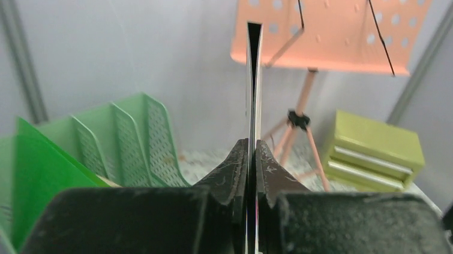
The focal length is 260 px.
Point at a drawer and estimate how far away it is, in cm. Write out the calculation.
Pixel: (377, 165)
Edges: (332, 152), (410, 175)
Span in the image = √((410 − 332)² + (175 − 152)²) = 81 px
Physical span ≈ 25.0 cm
Depth = focal length × physical span ÷ span in the image = 260 × 25.0 ÷ 81 = 80.2 cm
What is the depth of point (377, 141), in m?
0.803
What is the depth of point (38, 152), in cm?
40.0
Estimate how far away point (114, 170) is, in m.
0.659
